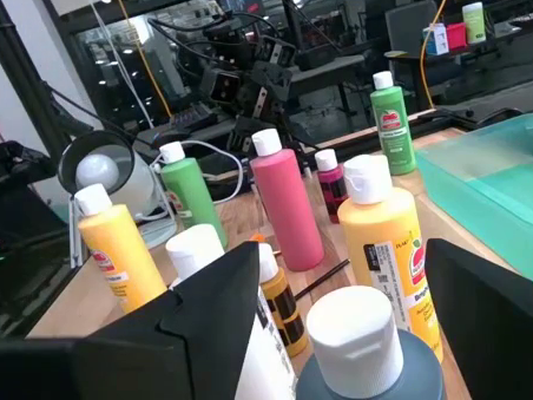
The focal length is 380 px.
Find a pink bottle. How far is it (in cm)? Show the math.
Pixel: (280, 185)
Edge pixels: (263, 130), (306, 269)
Size in pixels = sqrt((306 - 263)^2 + (269 - 130)^2) = 145 px
True size ≈ 16.6 cm
Distance = focal length * true size / size in pixels = 380 * 16.6 / 145 = 43.5 cm
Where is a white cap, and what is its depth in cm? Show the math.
Pixel: (350, 327)
Edge pixels: (313, 353), (396, 333)
Size in pixels = sqrt((396 - 313)^2 + (353 - 333)^2) = 85 px
True size ≈ 2.8 cm
Distance = focal length * true size / size in pixels = 380 * 2.8 / 85 = 12.5 cm
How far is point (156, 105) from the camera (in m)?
3.829
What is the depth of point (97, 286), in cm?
55.2
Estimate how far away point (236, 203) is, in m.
0.715
